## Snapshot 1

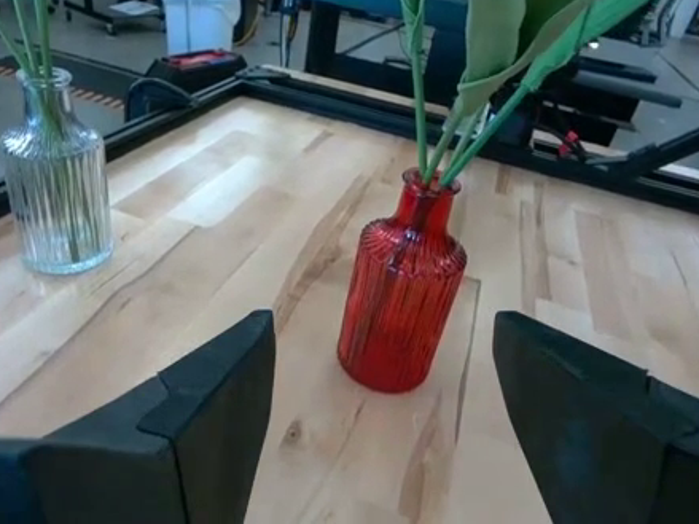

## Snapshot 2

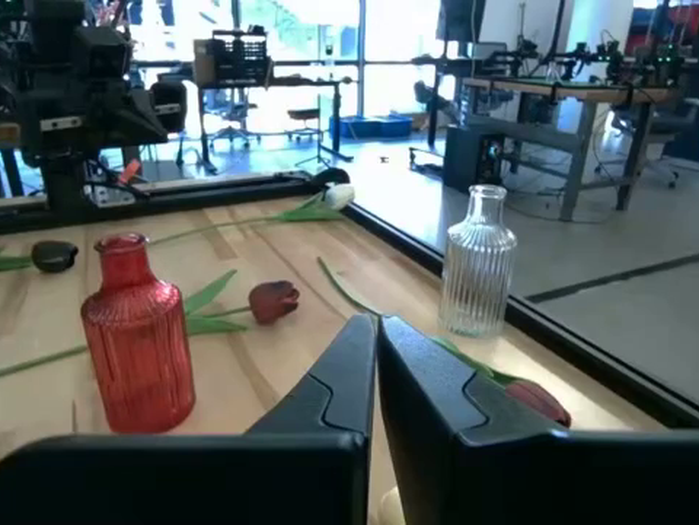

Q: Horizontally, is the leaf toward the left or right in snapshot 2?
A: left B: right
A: A
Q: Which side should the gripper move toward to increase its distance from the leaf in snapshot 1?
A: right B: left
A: B
